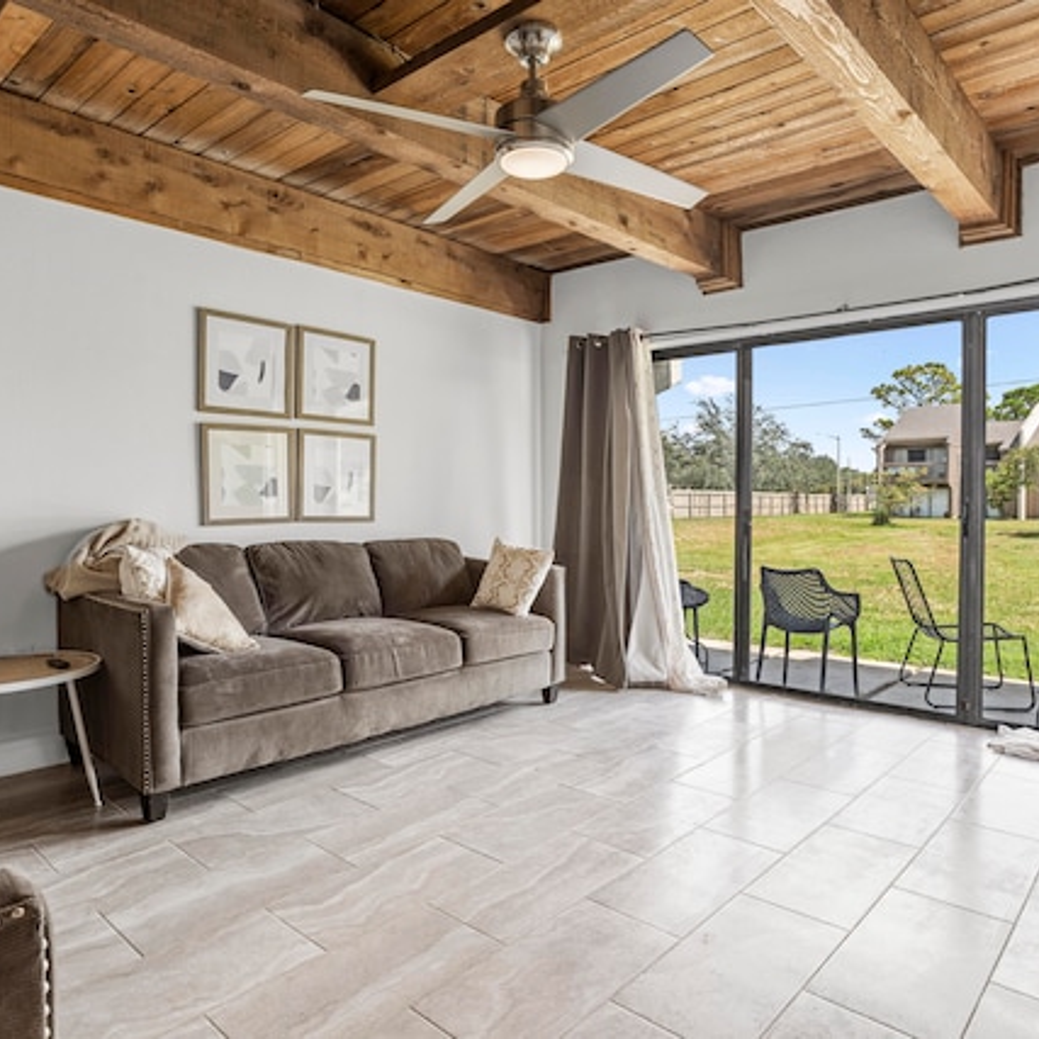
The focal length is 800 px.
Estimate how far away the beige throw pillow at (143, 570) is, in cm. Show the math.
Edge pixels: (143, 548), (143, 602)
True size ≈ 20.1 cm
Size in the image = 602 − 548 = 54 px
Depth = focal length × true size ÷ size in the image = 800 × 20.1 ÷ 54 = 297.8 cm
